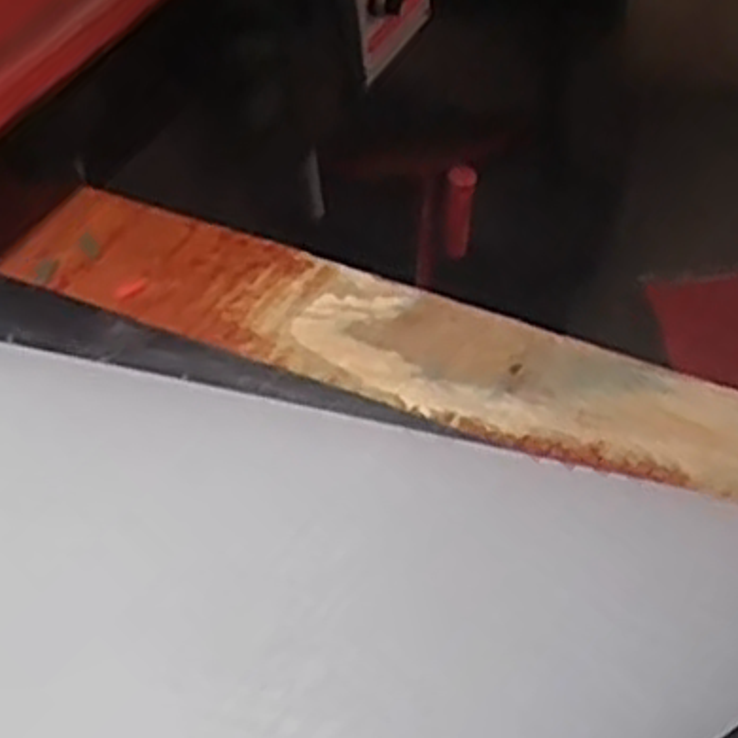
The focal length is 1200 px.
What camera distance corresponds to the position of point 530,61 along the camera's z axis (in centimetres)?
211.9

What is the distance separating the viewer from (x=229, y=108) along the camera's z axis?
1006 mm

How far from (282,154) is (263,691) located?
2.026 ft

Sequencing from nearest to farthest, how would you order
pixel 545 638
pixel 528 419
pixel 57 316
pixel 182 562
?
pixel 545 638 → pixel 182 562 → pixel 528 419 → pixel 57 316

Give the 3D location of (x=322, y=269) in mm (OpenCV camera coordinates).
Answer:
(-30, -65, 788)

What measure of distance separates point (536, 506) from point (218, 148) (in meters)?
0.567

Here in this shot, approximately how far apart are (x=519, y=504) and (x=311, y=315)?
9.74 inches

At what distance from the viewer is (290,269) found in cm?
79.1

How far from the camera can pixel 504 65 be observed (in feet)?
7.037

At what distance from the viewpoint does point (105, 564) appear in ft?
1.954

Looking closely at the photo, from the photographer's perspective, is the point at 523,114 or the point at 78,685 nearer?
the point at 78,685

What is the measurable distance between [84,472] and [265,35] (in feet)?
1.516

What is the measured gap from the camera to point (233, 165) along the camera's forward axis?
3.384 ft

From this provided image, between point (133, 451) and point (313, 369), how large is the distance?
0.133m

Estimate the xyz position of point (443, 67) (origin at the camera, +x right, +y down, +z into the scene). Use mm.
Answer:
(139, -564, 2222)

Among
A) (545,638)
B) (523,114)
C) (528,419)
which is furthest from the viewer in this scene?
(523,114)

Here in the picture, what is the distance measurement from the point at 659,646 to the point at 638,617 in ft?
0.052

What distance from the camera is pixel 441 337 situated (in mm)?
740

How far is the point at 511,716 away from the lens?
49.0 centimetres

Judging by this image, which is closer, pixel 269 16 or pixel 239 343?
pixel 239 343

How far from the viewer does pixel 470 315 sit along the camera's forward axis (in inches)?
29.52

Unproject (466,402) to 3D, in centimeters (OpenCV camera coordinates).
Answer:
(5.7, 1.9, 69.8)

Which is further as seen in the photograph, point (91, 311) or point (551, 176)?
point (551, 176)
